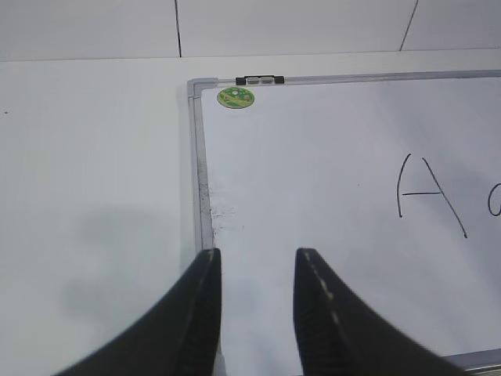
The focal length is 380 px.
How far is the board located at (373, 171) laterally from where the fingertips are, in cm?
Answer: 14.5 cm right.
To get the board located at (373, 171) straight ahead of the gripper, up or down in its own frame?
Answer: Down.
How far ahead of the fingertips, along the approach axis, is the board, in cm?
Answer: 34.4 cm.
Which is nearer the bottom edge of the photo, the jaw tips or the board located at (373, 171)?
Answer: The jaw tips.
